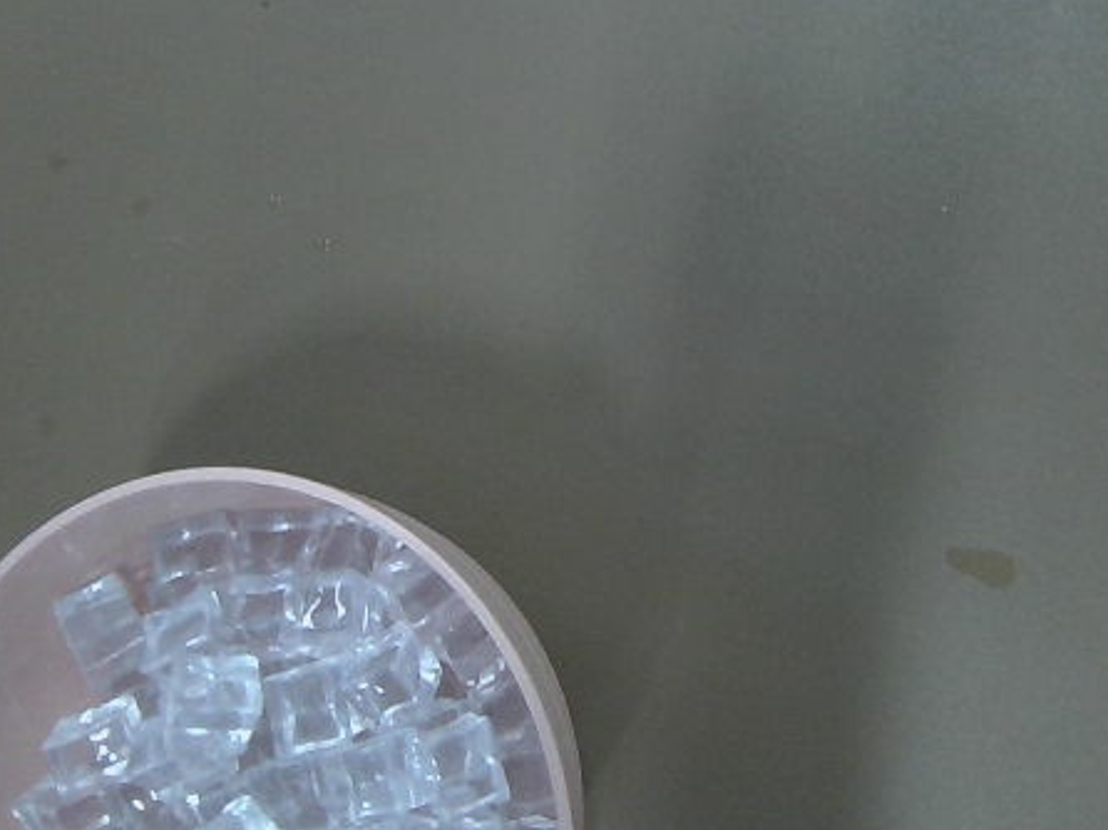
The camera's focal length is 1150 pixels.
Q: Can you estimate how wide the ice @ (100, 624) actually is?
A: 2.2 cm
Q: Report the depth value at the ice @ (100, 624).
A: 35.2 cm
